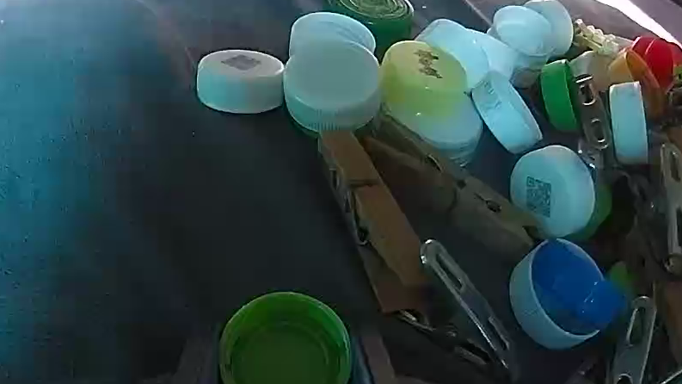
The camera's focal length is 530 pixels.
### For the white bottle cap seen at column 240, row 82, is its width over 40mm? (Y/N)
N

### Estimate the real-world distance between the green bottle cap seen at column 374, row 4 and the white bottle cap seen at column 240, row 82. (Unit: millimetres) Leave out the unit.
85

